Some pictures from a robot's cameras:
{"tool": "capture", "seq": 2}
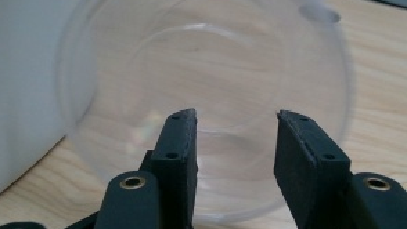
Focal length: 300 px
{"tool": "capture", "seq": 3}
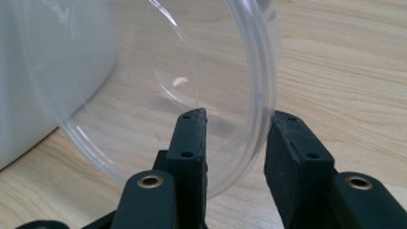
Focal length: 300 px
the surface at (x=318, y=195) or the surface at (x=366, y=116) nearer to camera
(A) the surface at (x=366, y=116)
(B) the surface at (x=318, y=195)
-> (B) the surface at (x=318, y=195)
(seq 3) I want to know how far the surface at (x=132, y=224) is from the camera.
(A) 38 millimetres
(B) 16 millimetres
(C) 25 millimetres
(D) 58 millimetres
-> (D) 58 millimetres
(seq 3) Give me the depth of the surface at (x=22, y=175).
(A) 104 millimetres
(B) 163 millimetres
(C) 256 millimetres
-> (B) 163 millimetres
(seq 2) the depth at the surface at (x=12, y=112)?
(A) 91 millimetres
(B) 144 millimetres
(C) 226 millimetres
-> (B) 144 millimetres
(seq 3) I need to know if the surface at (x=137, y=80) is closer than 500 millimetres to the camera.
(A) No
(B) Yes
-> (B) Yes
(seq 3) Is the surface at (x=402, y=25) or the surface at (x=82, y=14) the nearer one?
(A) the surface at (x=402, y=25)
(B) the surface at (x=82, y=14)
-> (B) the surface at (x=82, y=14)
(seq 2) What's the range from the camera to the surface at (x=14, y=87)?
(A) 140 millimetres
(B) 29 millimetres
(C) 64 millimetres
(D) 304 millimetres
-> (A) 140 millimetres
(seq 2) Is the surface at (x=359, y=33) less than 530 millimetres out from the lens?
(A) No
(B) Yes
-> (B) Yes
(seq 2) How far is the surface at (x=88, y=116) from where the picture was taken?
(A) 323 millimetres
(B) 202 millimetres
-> (B) 202 millimetres
